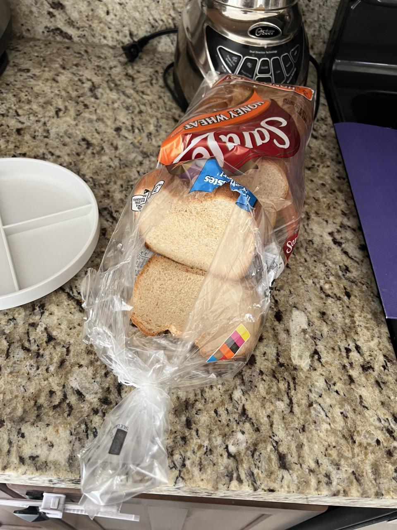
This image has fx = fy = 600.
Q1. which one closer to camera, the bread slice located at (194, 304) or the tray divider located at (47, 220)? Answer in a sentence.
A1. Between the bread slice located at (194, 304) and the tray divider located at (47, 220), the one that comes first in depth is the bread slice.

Q2. How much distance separates the camera from the clear plastic bag located at (178, 309)? Answer in a sentence.
A2. Looking through the camera, the clear plastic bag located at (178, 309) is about 544 mm away.

Q3. How far is the surface at (125, 355) from me, looking through this camera? Answer in a sentence.
A3. As far as I can tell, the surface at (125, 355) is 508 mm from the camera.

Q4. i need the depth for the surface at (293, 335)
Answer in a sentence.
A4. The surface at (293, 335) appears at a camera distance of 574 mm.

